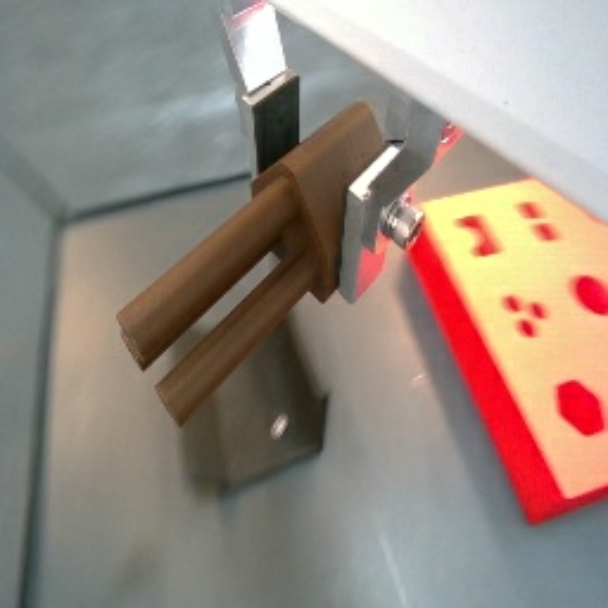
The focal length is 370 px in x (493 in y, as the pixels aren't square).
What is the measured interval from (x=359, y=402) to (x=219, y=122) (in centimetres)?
30.9

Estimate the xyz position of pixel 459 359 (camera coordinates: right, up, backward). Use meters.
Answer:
(0.149, -0.039, -0.340)

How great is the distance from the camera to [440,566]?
265mm

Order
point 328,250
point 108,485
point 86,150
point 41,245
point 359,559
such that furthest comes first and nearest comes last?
1. point 86,150
2. point 41,245
3. point 108,485
4. point 359,559
5. point 328,250

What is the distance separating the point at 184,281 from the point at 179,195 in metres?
0.38

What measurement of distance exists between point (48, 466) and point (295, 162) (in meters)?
0.30

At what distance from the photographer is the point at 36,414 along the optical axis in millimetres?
314

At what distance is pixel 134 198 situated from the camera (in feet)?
1.46

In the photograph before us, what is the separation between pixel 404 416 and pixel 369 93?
33.6 cm

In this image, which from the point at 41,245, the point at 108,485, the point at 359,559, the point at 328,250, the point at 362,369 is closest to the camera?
the point at 328,250

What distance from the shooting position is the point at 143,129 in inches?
17.37

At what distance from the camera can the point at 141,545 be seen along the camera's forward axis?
27.1 cm

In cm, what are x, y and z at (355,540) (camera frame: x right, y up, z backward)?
(4.3, -13.2, -27.3)

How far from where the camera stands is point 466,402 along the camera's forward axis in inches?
12.87

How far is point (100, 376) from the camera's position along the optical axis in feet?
1.10

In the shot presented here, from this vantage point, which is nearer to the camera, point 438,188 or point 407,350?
point 407,350

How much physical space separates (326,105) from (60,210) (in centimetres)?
34.0

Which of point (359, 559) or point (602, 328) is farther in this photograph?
point (602, 328)

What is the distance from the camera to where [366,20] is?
2.98 inches

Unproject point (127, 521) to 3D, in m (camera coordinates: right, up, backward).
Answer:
(-0.129, -0.124, -0.278)

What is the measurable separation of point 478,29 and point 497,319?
0.941 feet

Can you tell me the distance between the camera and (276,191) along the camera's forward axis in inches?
4.58

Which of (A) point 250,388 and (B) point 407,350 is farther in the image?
(B) point 407,350
